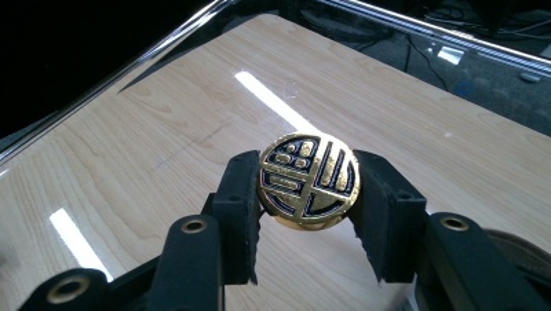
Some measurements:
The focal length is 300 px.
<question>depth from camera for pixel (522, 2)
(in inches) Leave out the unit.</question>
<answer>61.8</answer>
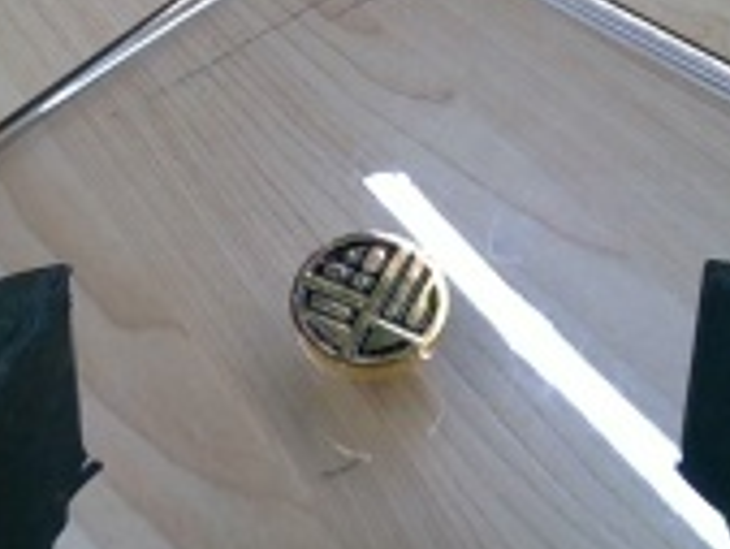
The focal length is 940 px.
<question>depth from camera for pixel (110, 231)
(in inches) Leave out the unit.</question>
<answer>9.5</answer>
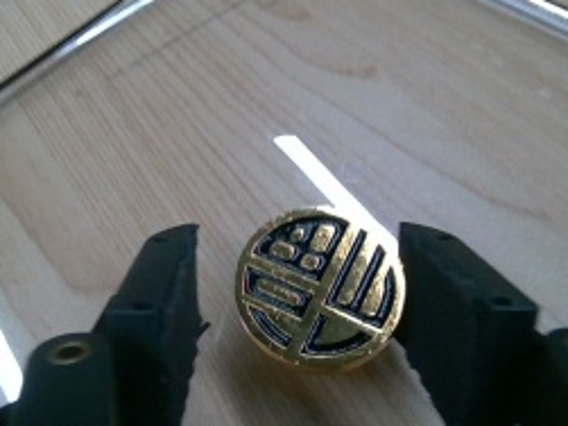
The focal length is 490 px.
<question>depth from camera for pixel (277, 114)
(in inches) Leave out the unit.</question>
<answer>5.9</answer>
